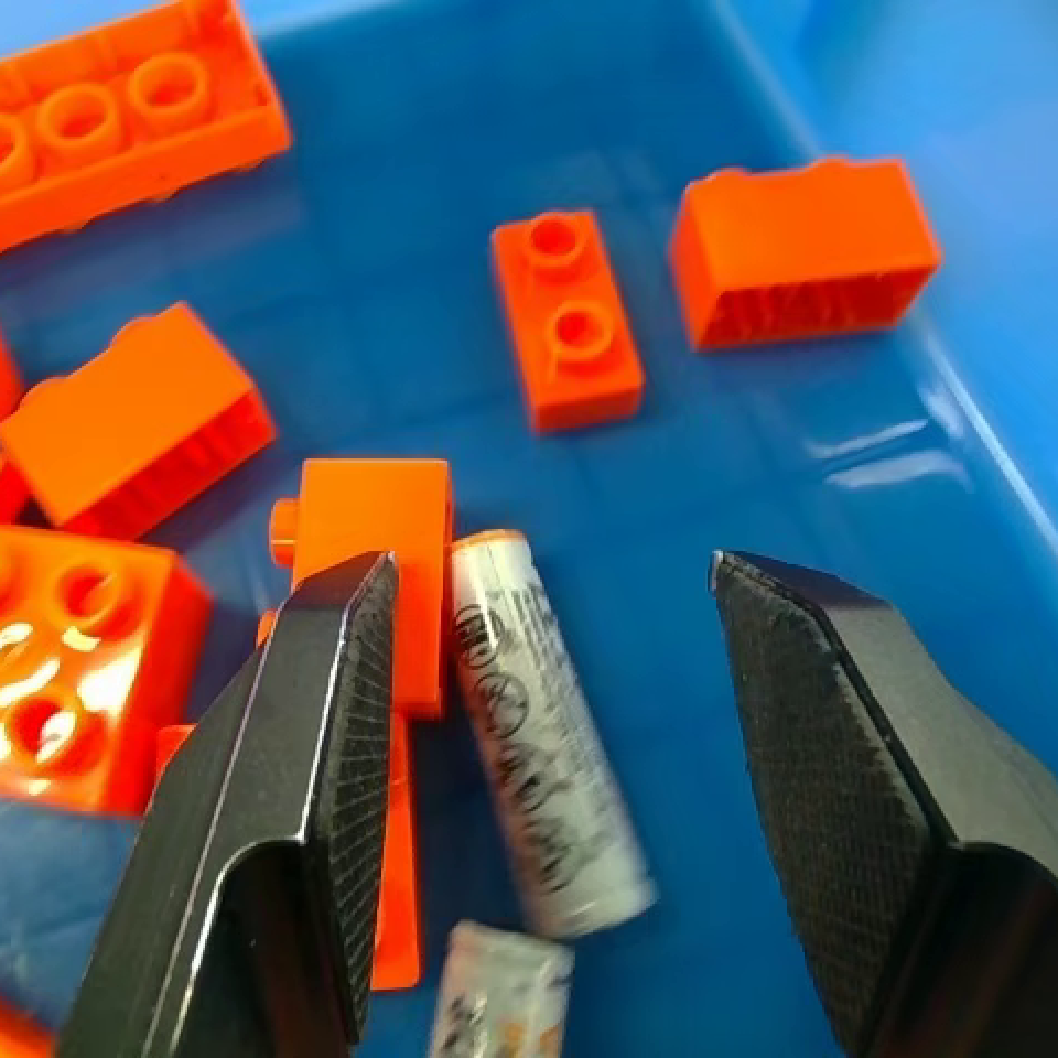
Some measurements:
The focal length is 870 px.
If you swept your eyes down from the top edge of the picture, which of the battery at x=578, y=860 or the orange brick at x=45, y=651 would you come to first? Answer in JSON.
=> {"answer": "the orange brick"}
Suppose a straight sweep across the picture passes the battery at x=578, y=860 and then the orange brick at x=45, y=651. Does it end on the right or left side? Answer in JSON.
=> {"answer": "left"}
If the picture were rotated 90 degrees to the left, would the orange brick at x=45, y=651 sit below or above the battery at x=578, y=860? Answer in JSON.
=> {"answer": "below"}
